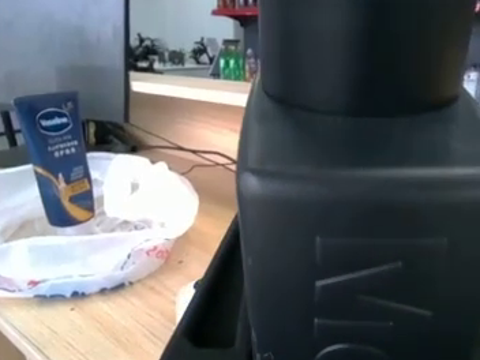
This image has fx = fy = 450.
Prompt: How about the blue tube, does it exceed 10 centimeters across?
Response: nope

Prompt: i need the depth for the blue tube
In centimeters, please.
Response: about 53.8 centimeters

Prompt: Estimate the physical length of the blue tube from the picture. In centimeters, please.
Response: about 16.3 centimeters

